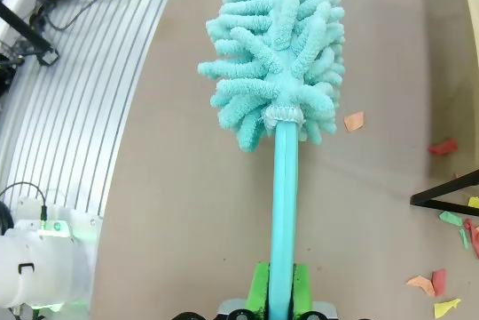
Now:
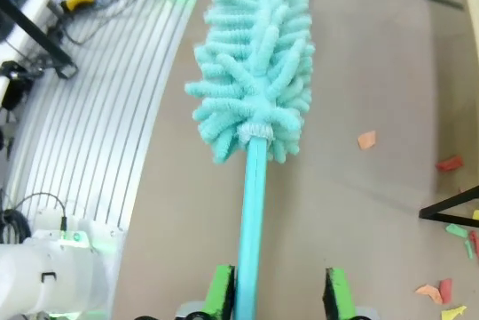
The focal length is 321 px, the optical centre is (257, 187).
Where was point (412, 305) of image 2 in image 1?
[403, 297]
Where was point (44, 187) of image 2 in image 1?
[26, 176]
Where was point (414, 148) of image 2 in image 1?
[405, 131]
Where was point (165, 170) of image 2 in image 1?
[141, 155]
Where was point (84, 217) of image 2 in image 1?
[65, 206]
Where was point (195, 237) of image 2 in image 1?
[172, 226]
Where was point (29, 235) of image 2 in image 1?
[12, 225]
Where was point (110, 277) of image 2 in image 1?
[91, 267]
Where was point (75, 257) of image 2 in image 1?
[55, 247]
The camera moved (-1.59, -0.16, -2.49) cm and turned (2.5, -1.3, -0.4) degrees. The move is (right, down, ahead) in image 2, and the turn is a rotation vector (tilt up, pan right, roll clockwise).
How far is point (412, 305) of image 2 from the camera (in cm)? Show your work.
Match in image 1: (403, 297)
Lens distortion: too large to triangulate
Depth by eye ≈ 36.9 cm
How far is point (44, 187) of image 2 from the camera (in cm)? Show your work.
Match in image 1: (26, 176)
Lens distortion: too large to triangulate
Depth by eye ≈ 62.0 cm
